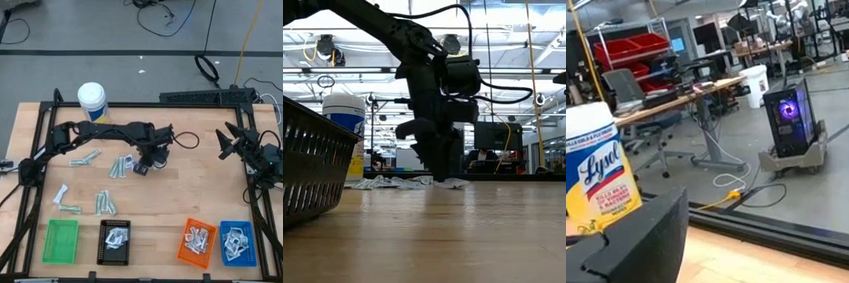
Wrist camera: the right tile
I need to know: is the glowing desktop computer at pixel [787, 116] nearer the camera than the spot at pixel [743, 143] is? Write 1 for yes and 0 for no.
1
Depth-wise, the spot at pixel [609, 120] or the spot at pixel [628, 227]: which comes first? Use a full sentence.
For the spot at pixel [609, 120] versus the spot at pixel [628, 227], closer to the camera is the spot at pixel [628, 227].
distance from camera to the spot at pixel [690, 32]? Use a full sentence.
From where the picture was taken, the spot at pixel [690, 32] is about 492 cm away.
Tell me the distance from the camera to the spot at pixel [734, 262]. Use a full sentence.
The spot at pixel [734, 262] lies at roughly 44 cm from the camera.
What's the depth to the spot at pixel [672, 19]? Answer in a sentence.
The distance between the camera and the spot at pixel [672, 19] comes out to 491 cm.
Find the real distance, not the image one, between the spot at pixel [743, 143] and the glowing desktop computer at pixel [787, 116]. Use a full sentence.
A straight line from the spot at pixel [743, 143] to the glowing desktop computer at pixel [787, 116] would be 112 cm long.
